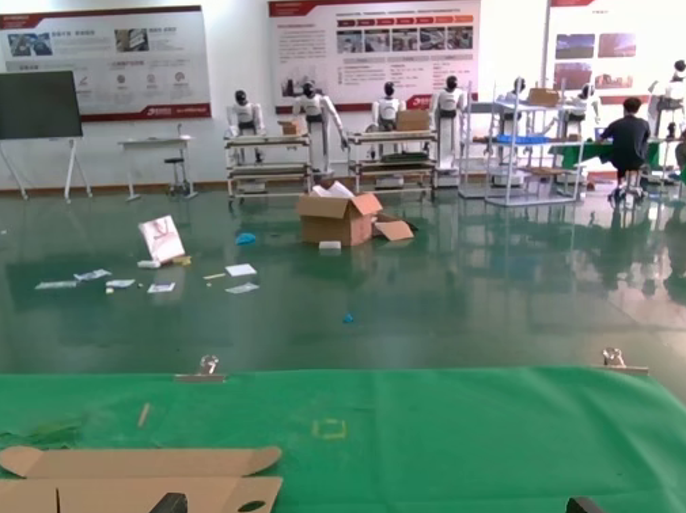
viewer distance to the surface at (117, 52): 23 feet
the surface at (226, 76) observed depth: 23 feet
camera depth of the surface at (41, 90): 22 feet
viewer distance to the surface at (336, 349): 10 feet
